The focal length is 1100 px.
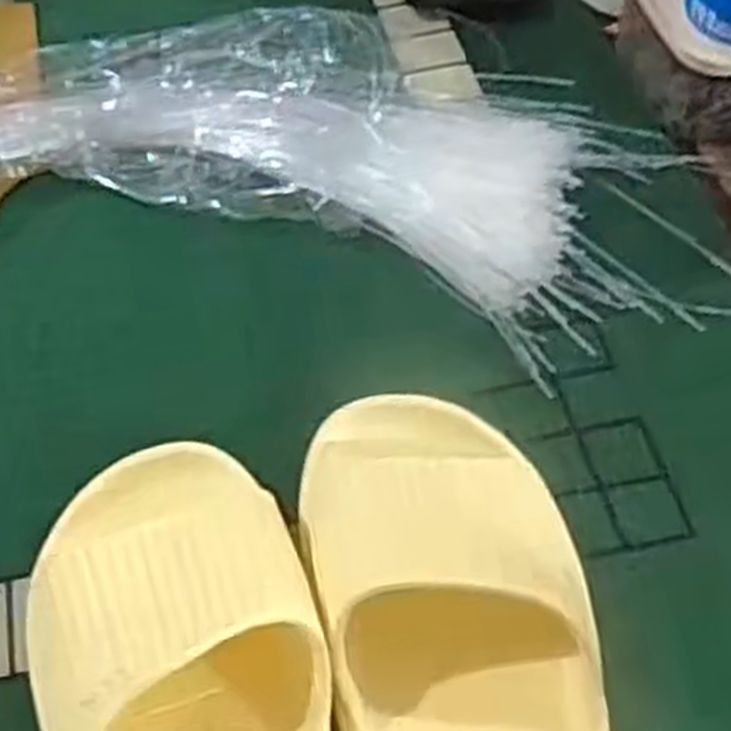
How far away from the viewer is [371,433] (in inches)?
17.44

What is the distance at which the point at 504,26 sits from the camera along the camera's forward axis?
65.3cm

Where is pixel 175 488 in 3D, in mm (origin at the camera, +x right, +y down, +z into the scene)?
(-74, 47, 425)

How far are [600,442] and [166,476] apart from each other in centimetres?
18.6

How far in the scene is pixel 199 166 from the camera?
0.546 meters

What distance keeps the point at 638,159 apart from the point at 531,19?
0.148 m

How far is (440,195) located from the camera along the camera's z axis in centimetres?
52.9

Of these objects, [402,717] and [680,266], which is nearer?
[402,717]

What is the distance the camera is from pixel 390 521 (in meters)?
0.400

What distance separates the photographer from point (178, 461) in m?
0.439

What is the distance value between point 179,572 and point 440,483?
0.330ft

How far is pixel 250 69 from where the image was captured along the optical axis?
0.544 m

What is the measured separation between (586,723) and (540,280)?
20.2 centimetres

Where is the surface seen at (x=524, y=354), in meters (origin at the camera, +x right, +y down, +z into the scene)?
(0.071, -0.006, 0.504)

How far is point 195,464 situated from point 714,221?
282 millimetres

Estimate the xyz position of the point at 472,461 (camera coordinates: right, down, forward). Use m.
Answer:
(0.040, 0.036, 0.422)

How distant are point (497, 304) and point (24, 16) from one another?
1.208ft

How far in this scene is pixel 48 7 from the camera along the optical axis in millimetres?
676

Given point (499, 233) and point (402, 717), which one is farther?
point (499, 233)

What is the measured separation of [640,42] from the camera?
611 millimetres

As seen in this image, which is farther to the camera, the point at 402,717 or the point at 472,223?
the point at 472,223
